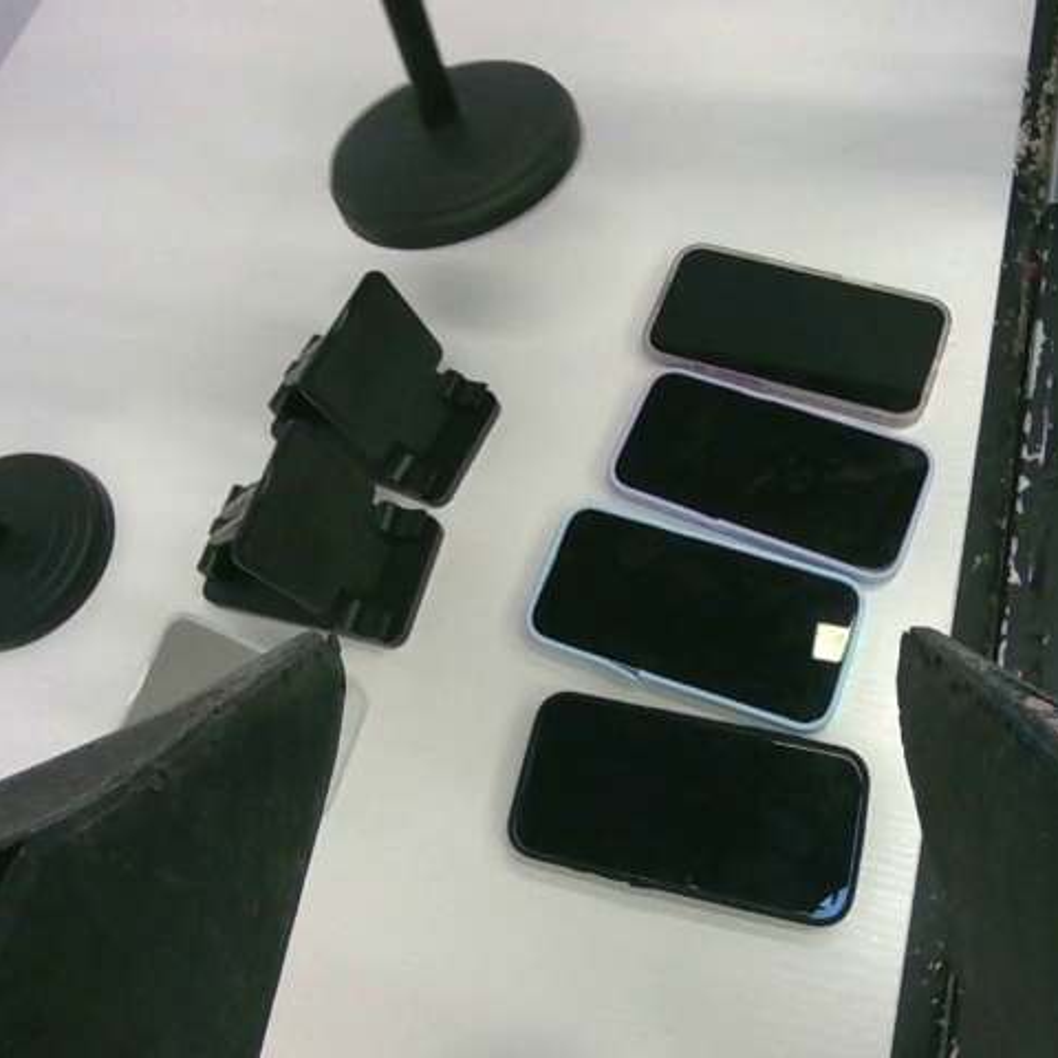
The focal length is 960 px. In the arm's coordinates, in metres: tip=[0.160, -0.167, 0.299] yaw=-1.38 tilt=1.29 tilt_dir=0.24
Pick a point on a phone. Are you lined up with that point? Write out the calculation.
Phone: pixel (706, 810)
Going straight down, the gripper lands at: (724, 832)
Gap right in the picture ≈ -0.007 m
Gap up in the picture ≈ 0.011 m
Picture right, in the arm's axes = (cos(yaw), sin(yaw)) = (cos(-1.38), sin(-1.38)) = (0.190, -0.982)
Picture up, in the arm's axes = (-sin(yaw), cos(yaw)) = (0.982, 0.190)
Move = gap right × picture right + gap up × picture up = -0.007 × (0.190, -0.982) + 0.011 × (0.982, 0.190) = (0.009, 0.009) m
Target = tip + move = (0.160, -0.167) + (0.009, 0.009) = (0.169, -0.158) m
Distance to move = √(0.009² + 0.009²) = 0.013 m
Lined up (within 0.02 m)? 0.013 < 0.02, so yes
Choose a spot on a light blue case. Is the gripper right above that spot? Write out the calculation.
Light blue case: pixel (602, 662)
Going straight down, the gripper lands at: (724, 832)
Gap right in the picture ≈ -0.052 m
Gap up in the picture ≈ 0.077 m
Picture right, in the arm's axes = (cos(yaw), sin(yaw)) = (cos(-1.38), sin(-1.38)) = (0.190, -0.982)
Picture up, in the arm's axes = (-sin(yaw), cos(yaw)) = (0.982, 0.190)
Move = gap right × picture right + gap up × picture up = -0.052 × (0.190, -0.982) + 0.077 × (0.982, 0.190) = (0.066, 0.066) m
Target = tip + move = (0.160, -0.167) + (0.066, 0.066) = (0.226, -0.101) m
Distance to move = √(0.066² + 0.066²) = 0.093 m
Lined up (within 0.02 m)? 0.093 ≥ 0.02, so no
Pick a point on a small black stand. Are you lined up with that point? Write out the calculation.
Small black stand: pixel (402, 413)
Going straight down, the gripper lands at: (724, 832)
Gap right in the picture ≈ -0.148 m
Gap up in the picture ≈ 0.199 m
Picture right, in the arm's axes = (cos(yaw), sin(yaw)) = (cos(-1.38), sin(-1.38)) = (0.190, -0.982)
Picture up, in the arm's axes = (-sin(yaw), cos(yaw)) = (0.982, 0.190)
Move = gap right × picture right + gap up × picture up = -0.148 × (0.190, -0.982) + 0.199 × (0.982, 0.190) = (0.167, 0.183) m
Target = tip + move = (0.160, -0.167) + (0.167, 0.183) = (0.327, 0.016) m
Distance to move = √(0.167² + 0.183²) = 0.248 m
Lined up (within 0.02 m)? 0.248 ≥ 0.02, so no
